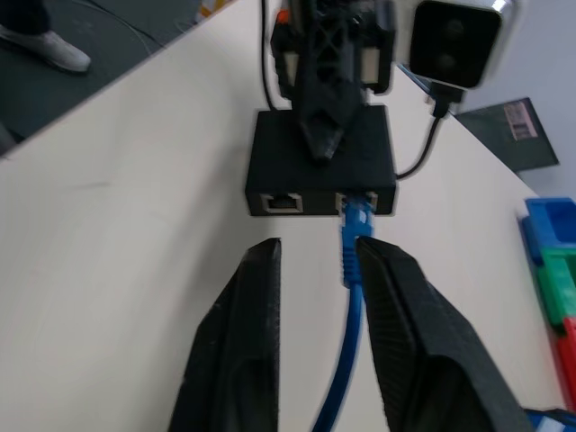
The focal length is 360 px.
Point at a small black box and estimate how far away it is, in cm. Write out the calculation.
Pixel: (286, 184)
Opposite edges: (250, 161), (392, 160)
Apparent size = √((392 − 250)² + (161 − 160)²) = 142 px
Real size ≈ 5.3 cm
Distance from the camera = focal length × real size ÷ apparent size = 360 × 5.3 ÷ 142 = 13.4 cm
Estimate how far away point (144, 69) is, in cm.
26.9
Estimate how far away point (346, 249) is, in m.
0.121
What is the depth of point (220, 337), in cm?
6.6
